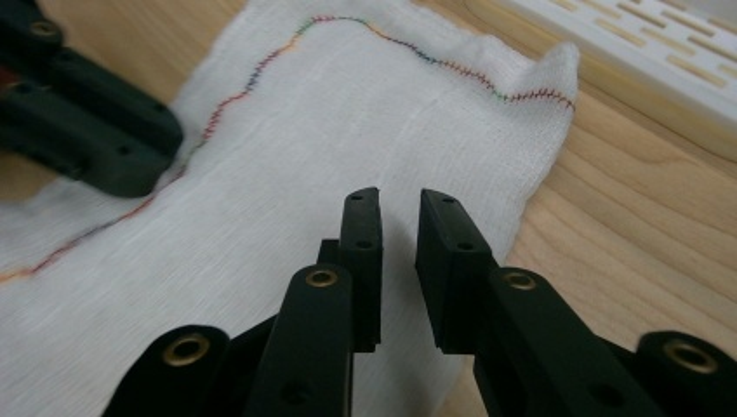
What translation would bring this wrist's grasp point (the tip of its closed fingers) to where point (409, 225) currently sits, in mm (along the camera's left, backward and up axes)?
(-3, 8, 2)

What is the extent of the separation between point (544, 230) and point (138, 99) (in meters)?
0.142

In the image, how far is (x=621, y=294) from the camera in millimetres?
114

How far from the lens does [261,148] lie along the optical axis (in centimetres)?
12.3

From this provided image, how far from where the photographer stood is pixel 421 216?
9.2cm

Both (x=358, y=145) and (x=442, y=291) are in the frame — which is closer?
(x=442, y=291)

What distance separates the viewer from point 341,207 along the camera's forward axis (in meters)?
0.110

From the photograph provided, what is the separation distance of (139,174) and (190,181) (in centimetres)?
1.5

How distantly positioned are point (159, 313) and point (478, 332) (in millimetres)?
76

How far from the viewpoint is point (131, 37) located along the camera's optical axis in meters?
0.175

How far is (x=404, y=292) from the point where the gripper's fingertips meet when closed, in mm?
22

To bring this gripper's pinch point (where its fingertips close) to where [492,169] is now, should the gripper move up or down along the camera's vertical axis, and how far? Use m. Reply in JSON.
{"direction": "up", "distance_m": 0.018}

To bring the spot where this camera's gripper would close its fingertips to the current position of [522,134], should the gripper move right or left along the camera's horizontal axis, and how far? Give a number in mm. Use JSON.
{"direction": "right", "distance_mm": 42}

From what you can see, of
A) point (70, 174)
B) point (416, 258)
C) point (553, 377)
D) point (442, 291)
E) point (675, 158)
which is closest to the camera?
point (553, 377)

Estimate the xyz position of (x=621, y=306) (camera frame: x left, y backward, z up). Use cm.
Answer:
(-7.6, -11.2, -3.0)

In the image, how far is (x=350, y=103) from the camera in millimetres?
139

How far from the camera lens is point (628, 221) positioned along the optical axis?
0.415ft

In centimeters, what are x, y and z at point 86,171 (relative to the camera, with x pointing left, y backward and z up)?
(8.9, -11.8, 1.2)

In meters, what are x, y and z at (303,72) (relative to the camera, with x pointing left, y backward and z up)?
(0.026, -0.153, 0.055)

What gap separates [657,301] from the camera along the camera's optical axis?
113 mm

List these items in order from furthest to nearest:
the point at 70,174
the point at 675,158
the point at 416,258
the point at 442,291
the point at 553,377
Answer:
the point at 675,158 > the point at 70,174 > the point at 416,258 > the point at 442,291 > the point at 553,377

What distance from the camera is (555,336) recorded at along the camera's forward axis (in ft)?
0.179

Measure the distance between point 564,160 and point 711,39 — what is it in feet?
0.285

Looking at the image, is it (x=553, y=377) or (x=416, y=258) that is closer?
(x=553, y=377)

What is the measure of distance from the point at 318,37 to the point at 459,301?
139 mm

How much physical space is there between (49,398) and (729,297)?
0.183 m
